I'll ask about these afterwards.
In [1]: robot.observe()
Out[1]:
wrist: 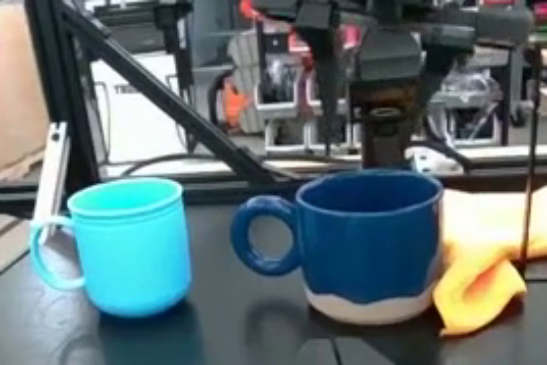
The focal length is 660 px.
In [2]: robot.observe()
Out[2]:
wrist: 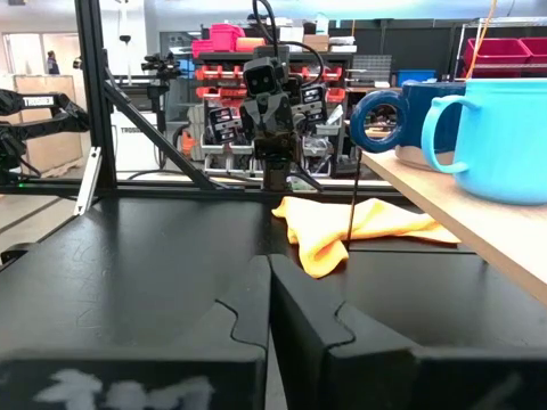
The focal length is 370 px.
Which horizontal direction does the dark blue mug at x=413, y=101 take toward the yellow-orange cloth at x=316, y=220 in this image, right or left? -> left
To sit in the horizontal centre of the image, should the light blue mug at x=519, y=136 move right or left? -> left
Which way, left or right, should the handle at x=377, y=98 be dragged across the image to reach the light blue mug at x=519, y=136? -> right
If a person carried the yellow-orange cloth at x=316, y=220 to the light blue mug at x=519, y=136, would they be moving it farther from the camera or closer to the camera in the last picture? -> closer
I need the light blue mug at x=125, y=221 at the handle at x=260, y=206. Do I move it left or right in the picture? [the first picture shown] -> right
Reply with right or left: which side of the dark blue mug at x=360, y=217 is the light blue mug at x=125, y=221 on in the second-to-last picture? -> left
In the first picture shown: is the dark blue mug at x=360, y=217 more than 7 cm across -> yes
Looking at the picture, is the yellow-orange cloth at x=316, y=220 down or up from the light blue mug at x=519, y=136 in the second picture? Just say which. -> down
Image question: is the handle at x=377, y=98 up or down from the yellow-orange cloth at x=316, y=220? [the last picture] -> up
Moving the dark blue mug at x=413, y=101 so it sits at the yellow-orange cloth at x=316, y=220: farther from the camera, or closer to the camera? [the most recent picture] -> farther
